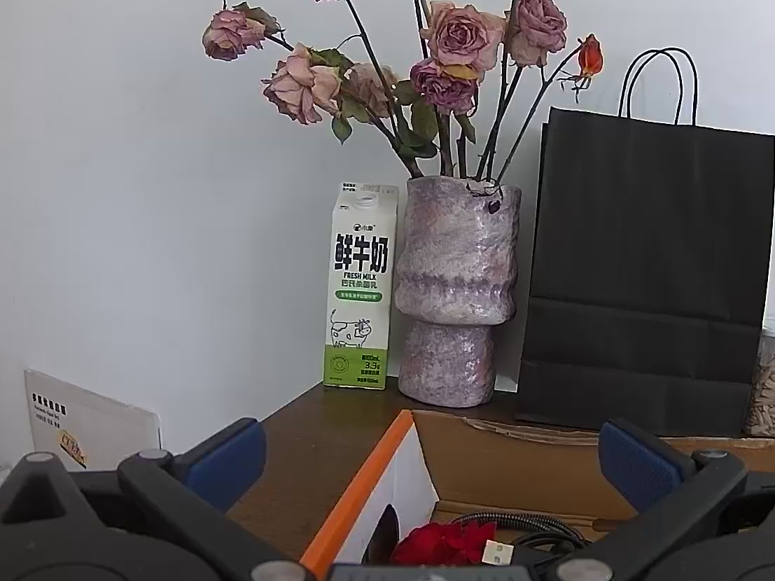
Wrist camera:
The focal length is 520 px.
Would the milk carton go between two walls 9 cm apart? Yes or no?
yes
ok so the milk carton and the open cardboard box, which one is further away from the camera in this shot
My answer is the milk carton.
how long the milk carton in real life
23.1 cm or so.
